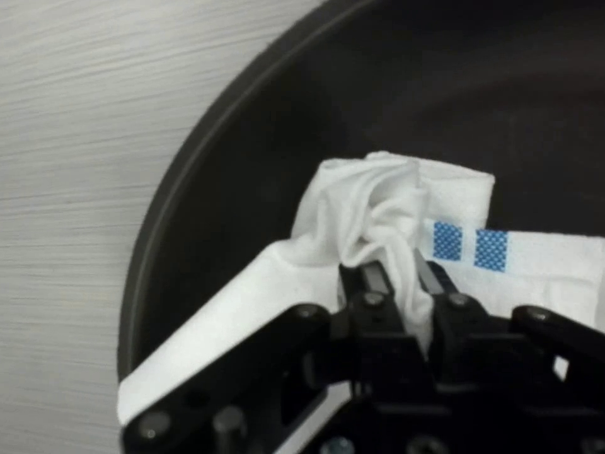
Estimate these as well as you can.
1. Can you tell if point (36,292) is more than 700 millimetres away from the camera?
no
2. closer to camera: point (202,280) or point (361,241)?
point (361,241)
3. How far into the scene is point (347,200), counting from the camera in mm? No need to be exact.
156 millimetres
